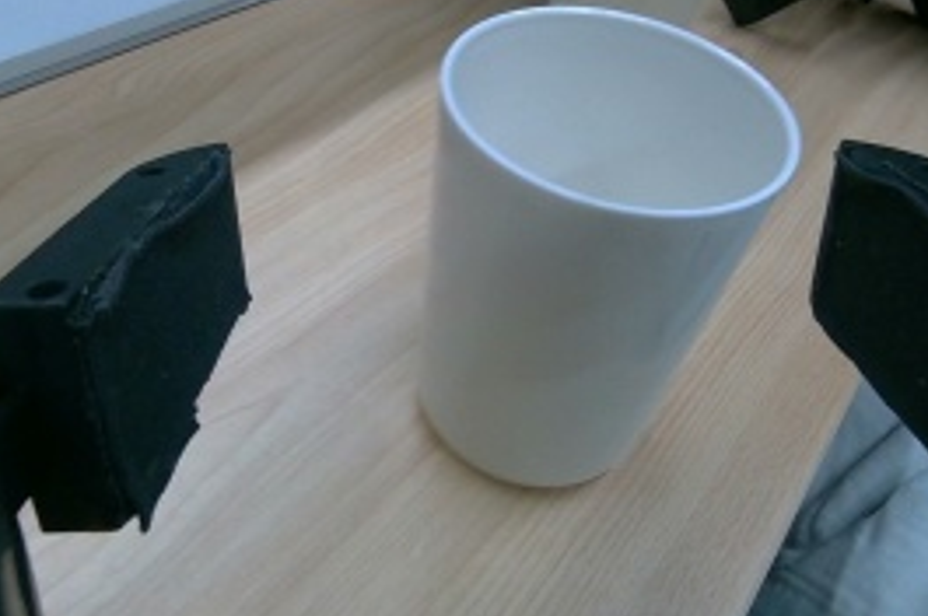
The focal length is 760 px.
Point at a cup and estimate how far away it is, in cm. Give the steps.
Location: (618, 166)
Edge pixels: (591, 479), (627, 15)
Size in pixels = √((627 - 591)² + (479 - 15)²) = 465 px
Real size ≈ 11.6 cm
Distance from the camera = focal length · real size / size in pixels = 760 · 11.6 / 465 = 19.0 cm
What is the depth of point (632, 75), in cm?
18.4
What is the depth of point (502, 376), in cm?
16.9
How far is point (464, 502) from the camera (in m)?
0.195
